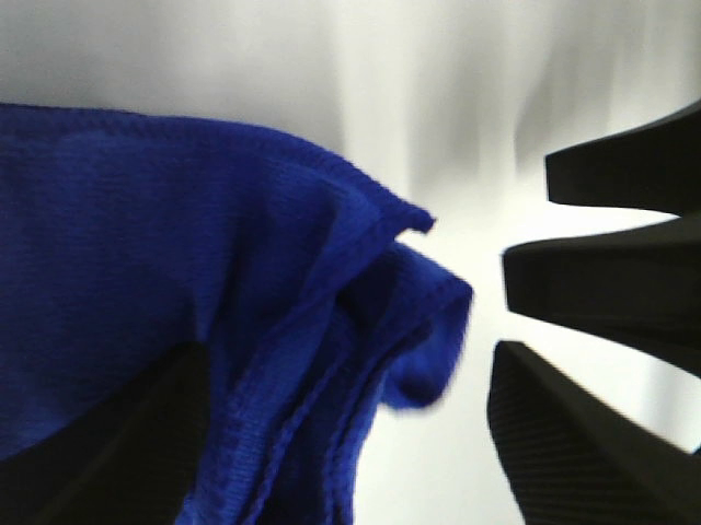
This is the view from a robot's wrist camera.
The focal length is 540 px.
Operator: Is the towel near 165,275 leftwards compared to the claw?
Robot: Yes.
Operator: Wrist camera view: which way, up or down, to aim the gripper at the towel near 165,275?
Robot: In the picture, up.
Operator: Along the line the hand is pointing, how far ahead of the fingertips does the towel near 165,275 lie?
Robot: Around 7 mm to go.
